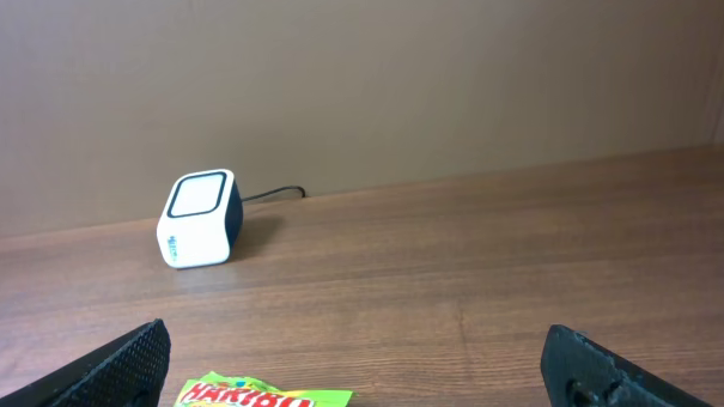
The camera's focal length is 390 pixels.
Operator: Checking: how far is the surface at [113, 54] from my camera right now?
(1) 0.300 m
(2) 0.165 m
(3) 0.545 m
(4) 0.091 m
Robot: 3
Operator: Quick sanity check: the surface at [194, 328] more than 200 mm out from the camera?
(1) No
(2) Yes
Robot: 2
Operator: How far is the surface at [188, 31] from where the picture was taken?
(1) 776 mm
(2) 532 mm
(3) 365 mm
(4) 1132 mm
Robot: 2
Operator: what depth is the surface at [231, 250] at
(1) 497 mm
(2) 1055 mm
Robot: 1
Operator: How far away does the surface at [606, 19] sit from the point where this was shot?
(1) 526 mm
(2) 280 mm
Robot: 1
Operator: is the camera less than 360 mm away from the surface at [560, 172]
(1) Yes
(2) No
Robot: 2
